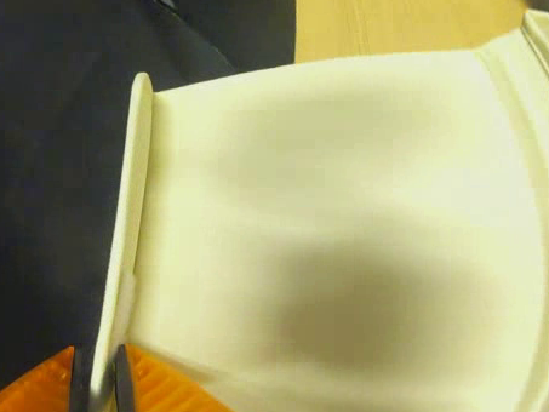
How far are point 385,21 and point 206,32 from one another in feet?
1.93

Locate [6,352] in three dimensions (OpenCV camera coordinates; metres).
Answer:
(-0.407, 0.289, 0.500)

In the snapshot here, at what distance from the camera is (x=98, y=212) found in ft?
2.10

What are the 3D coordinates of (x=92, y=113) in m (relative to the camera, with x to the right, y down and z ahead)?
(-0.283, -0.175, 0.573)

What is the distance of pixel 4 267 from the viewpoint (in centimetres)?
47.5

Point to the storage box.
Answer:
[348,251]

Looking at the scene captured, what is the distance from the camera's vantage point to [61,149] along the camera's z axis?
1.742 ft

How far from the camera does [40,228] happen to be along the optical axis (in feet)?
1.73

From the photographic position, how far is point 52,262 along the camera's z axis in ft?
1.85

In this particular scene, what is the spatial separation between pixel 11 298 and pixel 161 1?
71.1 cm

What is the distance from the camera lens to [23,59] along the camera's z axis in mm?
429

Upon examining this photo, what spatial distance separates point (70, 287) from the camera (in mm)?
614

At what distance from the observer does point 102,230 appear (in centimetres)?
65.6
